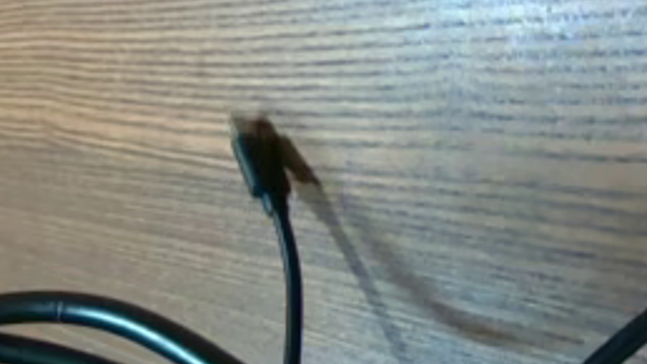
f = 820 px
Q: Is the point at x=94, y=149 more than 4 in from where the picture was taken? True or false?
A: true
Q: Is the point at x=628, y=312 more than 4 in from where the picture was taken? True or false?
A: true
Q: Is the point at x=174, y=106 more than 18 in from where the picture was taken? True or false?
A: false
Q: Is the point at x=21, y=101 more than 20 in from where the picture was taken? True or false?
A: false
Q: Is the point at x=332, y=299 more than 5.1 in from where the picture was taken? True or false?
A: true
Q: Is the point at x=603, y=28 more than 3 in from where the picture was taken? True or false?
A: true
